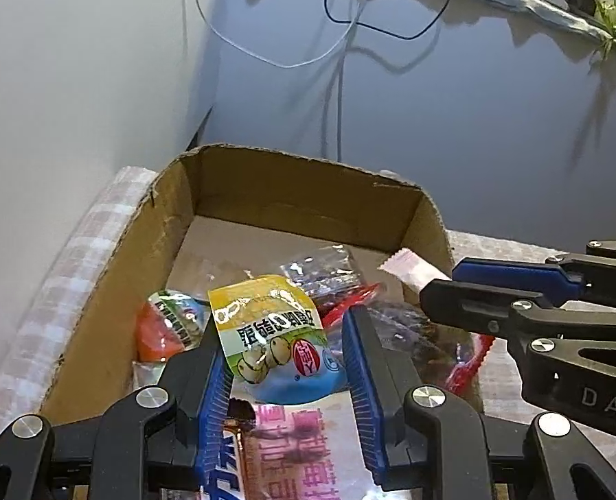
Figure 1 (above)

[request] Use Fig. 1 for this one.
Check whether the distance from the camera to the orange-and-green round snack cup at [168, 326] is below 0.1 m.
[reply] No.
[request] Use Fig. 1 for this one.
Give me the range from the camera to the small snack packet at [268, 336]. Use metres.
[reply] Approx. 0.104 m.
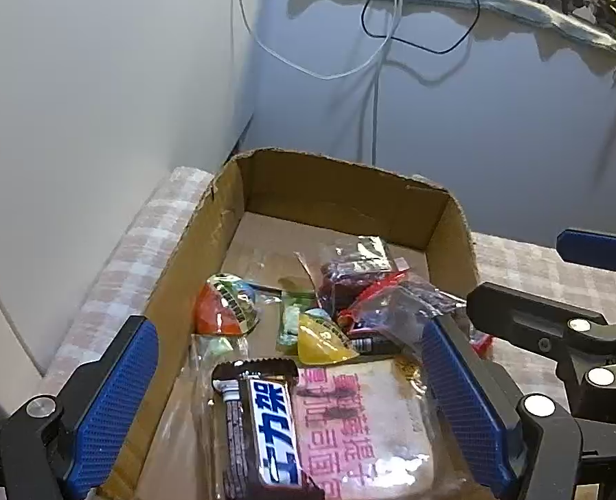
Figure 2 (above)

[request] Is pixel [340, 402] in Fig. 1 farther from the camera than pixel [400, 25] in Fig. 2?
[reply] No.
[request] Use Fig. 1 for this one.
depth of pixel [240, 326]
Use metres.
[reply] Approx. 0.104 m.
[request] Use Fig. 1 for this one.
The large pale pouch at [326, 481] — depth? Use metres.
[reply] Approx. 0.153 m.
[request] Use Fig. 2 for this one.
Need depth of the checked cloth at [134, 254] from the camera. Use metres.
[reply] Approx. 0.302 m.
